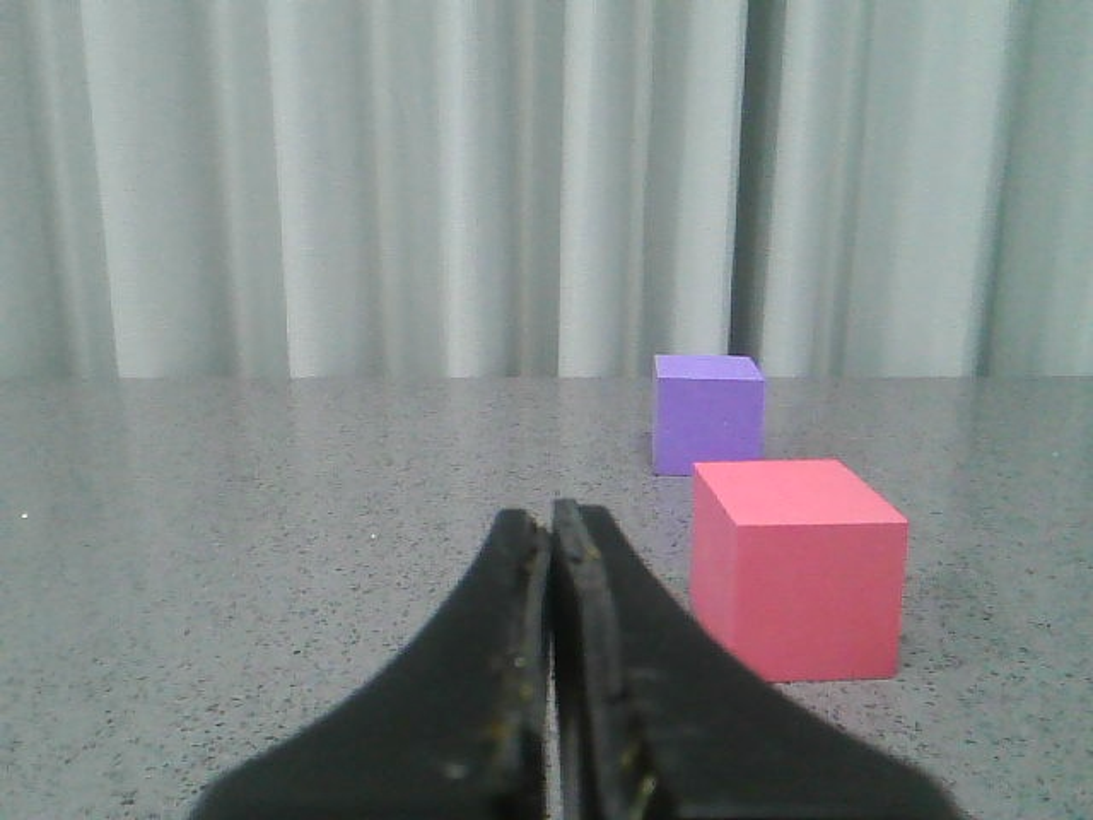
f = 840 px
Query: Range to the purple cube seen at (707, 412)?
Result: 48.1 cm, roughly.
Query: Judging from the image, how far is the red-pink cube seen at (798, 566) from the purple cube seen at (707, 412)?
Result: 19.8 cm
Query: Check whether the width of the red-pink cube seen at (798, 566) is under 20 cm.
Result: yes
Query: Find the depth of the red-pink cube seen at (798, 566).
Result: Roughly 28.8 cm.
